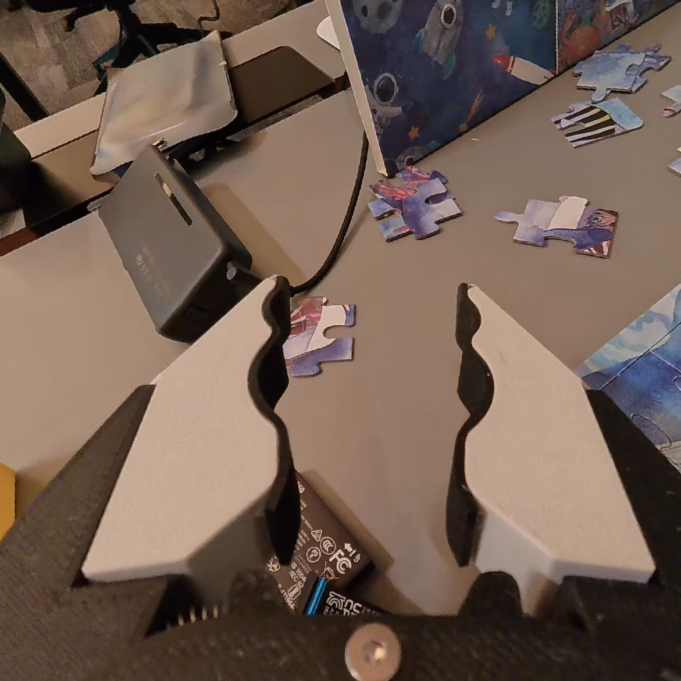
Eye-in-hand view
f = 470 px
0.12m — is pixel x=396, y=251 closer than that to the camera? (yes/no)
no
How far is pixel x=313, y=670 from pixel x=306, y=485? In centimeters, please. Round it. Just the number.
14
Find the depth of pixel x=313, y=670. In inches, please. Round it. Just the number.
2
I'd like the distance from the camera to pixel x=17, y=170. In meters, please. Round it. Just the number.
0.37
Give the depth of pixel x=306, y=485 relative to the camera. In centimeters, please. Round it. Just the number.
19
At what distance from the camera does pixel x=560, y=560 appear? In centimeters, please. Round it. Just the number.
6
